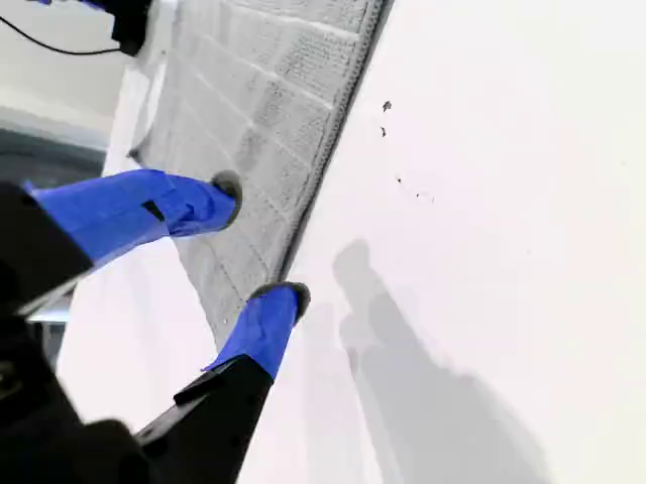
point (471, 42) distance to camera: 14 centimeters
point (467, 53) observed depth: 14 centimeters
